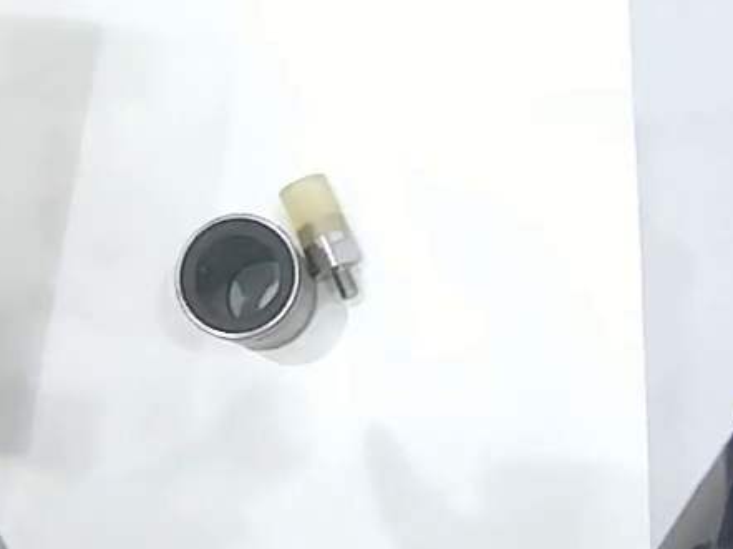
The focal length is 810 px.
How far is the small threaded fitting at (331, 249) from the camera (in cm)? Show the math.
Real size ~ 6.1 cm
Opposite edges: (299, 180), (354, 299)
Apparent size = sqrt((354 - 299)**2 + (299 - 180)**2) = 131 px
Depth = focal length * real size / apparent size = 810 * 6.1 / 131 = 37.7 cm
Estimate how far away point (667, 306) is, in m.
0.973
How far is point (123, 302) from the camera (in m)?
0.393
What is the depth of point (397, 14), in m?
0.421
